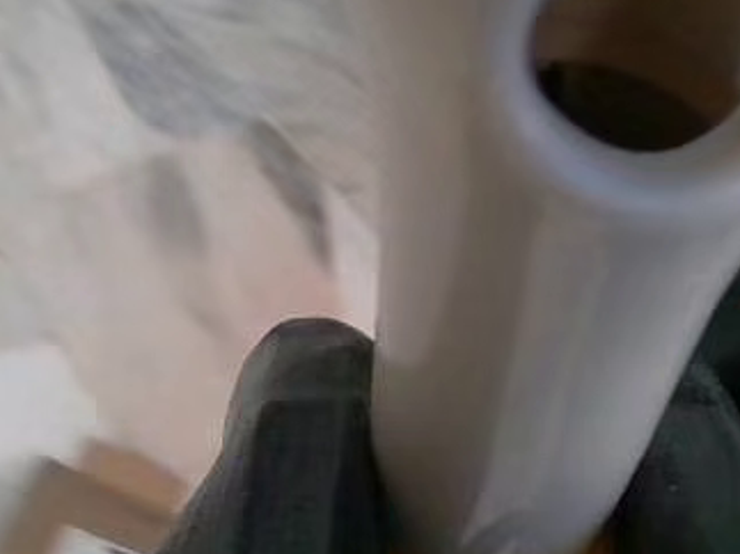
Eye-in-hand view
depth of the surface at (x=67, y=314)
No need to be exact. -> Seen from the camera, the surface at (x=67, y=314) lies at a depth of 88 cm.
Determine the additional camera distance of the surface at (x=19, y=369) over the surface at (x=395, y=495). No need to be exact. -> From the camera, the surface at (x=19, y=369) is more distant than the surface at (x=395, y=495) by 76 cm.
Quick one: depth of the surface at (x=594, y=465)? No need to be exact. -> The camera is separated from the surface at (x=594, y=465) by 6 cm.
Please report the distance between the lens and the surface at (x=358, y=527). No need to be exact. -> The surface at (x=358, y=527) has a depth from the camera of 7 cm.
What's the spatial distance between the surface at (x=19, y=369) and the surface at (x=60, y=138)? No need to be exact. -> The distance from the surface at (x=19, y=369) to the surface at (x=60, y=138) is 27 cm.
What's the distance from my viewpoint to the surface at (x=24, y=486)? No need to be exact. -> The surface at (x=24, y=486) lies at roughly 78 cm from the camera.
What distance separates the surface at (x=60, y=138) from the camera? No need to be exact. -> The camera is separated from the surface at (x=60, y=138) by 98 cm.
